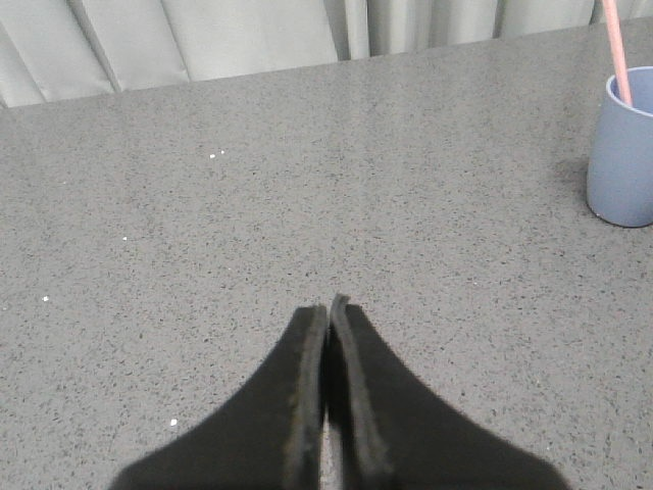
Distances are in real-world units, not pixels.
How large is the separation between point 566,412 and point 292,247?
22.5 centimetres

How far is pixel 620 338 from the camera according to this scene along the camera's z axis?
32.7 cm

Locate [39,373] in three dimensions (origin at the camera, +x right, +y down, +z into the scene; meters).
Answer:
(-0.195, 0.102, 0.341)

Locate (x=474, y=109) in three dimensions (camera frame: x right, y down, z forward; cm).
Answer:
(16.2, -12.3, 55.1)

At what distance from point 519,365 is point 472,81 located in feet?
1.267

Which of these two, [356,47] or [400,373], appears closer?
[400,373]

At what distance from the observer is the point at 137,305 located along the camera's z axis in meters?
0.380

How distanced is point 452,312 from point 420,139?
8.75 inches

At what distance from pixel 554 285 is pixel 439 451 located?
0.335 meters

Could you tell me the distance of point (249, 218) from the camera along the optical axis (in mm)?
444

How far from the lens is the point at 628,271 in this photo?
36.8 cm

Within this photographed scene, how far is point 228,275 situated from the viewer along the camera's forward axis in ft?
1.298

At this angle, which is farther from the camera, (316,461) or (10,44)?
(10,44)

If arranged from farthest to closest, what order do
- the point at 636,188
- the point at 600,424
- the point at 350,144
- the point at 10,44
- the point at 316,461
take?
1. the point at 10,44
2. the point at 350,144
3. the point at 636,188
4. the point at 600,424
5. the point at 316,461

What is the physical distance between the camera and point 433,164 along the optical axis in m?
0.483

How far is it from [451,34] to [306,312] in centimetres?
66.7

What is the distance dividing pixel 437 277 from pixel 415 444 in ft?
1.052

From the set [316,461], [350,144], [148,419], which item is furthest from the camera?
[350,144]

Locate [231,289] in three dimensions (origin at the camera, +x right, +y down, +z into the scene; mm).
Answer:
(-74, 52, 385)

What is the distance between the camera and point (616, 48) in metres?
0.355

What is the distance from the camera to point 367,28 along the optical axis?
661mm

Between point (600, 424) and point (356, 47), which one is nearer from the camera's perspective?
point (600, 424)

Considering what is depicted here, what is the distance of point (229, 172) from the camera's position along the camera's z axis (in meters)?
0.501
